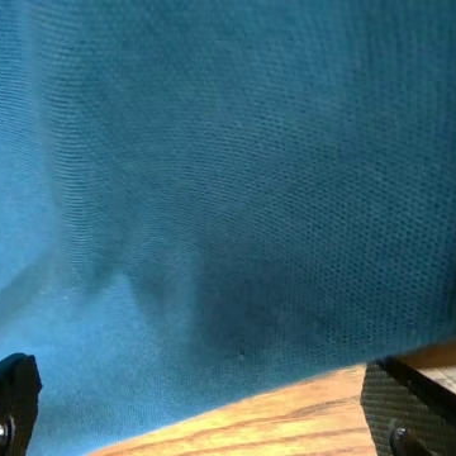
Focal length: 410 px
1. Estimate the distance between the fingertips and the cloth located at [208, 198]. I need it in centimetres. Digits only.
4.2
